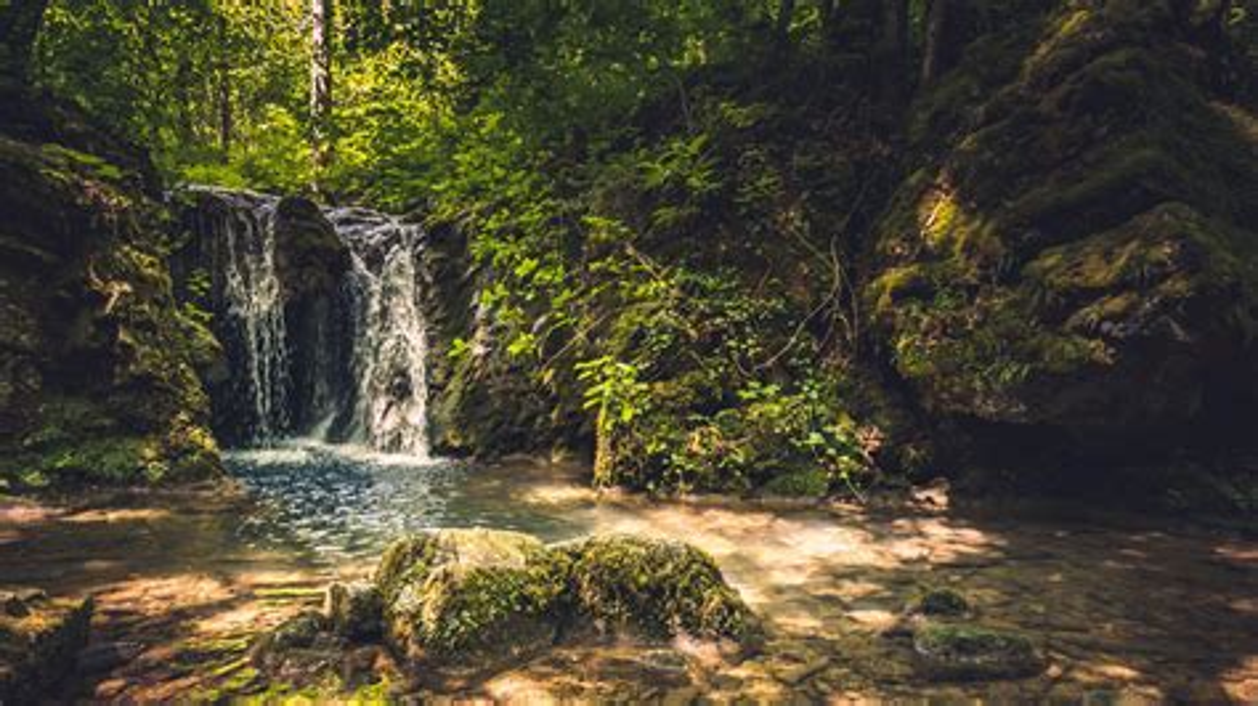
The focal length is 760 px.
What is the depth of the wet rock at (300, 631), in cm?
410.5
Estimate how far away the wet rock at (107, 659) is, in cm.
391.2
